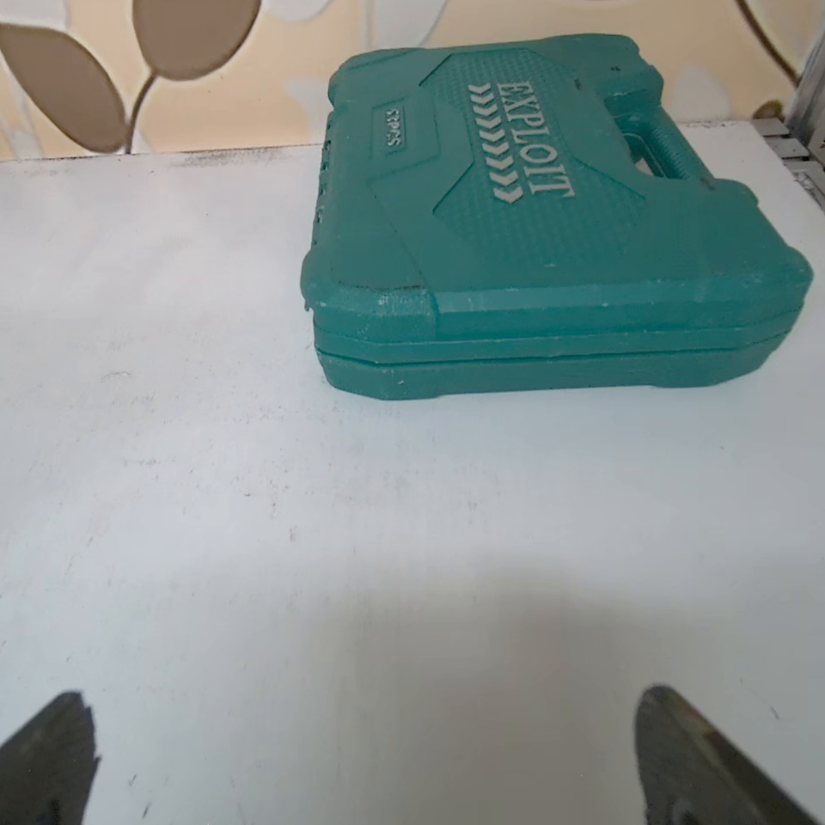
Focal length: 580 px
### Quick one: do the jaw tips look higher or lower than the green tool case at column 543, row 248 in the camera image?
Lower.

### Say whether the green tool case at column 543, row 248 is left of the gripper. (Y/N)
N.

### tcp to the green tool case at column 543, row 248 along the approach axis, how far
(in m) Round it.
0.17 metres.

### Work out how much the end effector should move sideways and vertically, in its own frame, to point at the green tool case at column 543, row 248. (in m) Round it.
0.07 metres to the right, 0.04 metres up.

